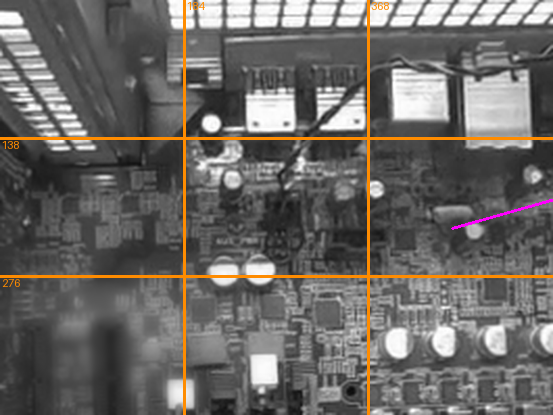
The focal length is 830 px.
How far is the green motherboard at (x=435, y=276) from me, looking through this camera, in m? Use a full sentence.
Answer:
The camera depth at the green motherboard at (x=435, y=276) is 0.225 metres.
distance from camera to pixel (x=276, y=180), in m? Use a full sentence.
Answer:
The distance from the camera to pixel (x=276, y=180) comes out to 0.226 metres.
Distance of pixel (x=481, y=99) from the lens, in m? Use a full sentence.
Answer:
The depth of pixel (x=481, y=99) is 0.204 metres.
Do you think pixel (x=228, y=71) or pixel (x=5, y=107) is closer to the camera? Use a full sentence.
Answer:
Of the two, pixel (x=228, y=71) and pixel (x=5, y=107), the one nearest the camera is pixel (x=5, y=107).
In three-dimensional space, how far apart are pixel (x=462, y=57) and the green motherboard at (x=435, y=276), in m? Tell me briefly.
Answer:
Straight-line distance, pixel (x=462, y=57) to the green motherboard at (x=435, y=276): 0.058 metres.
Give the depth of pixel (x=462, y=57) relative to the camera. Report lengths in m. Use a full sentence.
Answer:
The camera sees pixel (x=462, y=57) at a depth of 0.207 metres.
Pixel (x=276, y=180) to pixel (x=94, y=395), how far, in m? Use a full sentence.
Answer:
Between pixel (x=276, y=180) and pixel (x=94, y=395), the distance is 0.074 metres.
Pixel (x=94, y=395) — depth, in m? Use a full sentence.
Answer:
Seen from the camera, pixel (x=94, y=395) lies at a depth of 0.208 metres.
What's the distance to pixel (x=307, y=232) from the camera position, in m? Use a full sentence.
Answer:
Pixel (x=307, y=232) lies at roughly 0.225 metres from the camera.
